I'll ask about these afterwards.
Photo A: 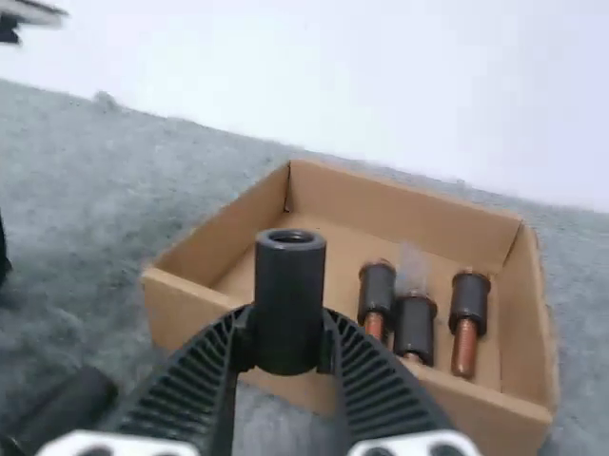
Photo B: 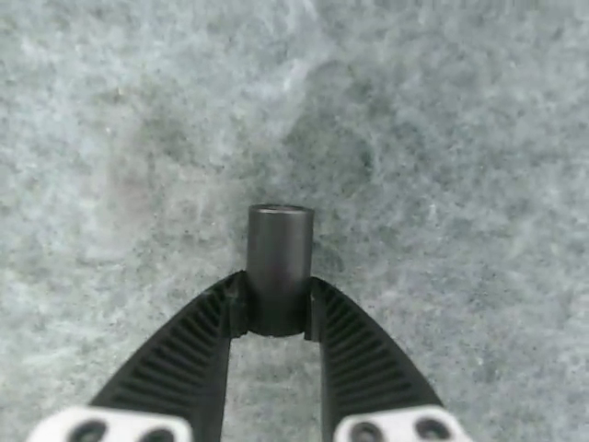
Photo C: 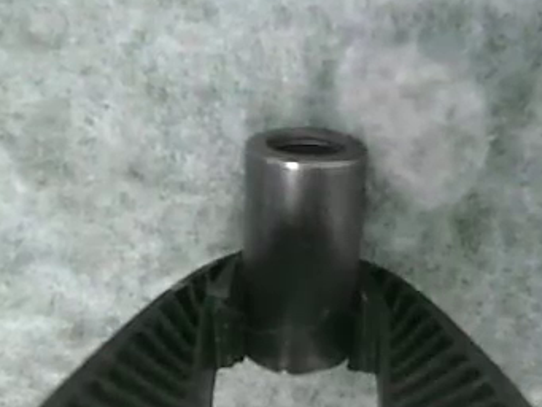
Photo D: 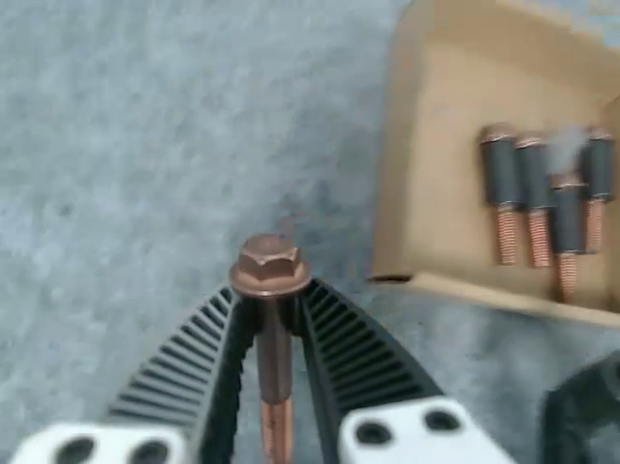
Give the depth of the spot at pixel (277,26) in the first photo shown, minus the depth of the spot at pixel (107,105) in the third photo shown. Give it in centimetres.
27.7
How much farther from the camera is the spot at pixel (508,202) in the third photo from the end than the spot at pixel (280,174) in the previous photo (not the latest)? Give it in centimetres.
2.0
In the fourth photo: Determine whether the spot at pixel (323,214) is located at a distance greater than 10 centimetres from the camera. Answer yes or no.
yes
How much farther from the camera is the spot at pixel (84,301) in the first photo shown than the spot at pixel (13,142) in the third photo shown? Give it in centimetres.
7.8
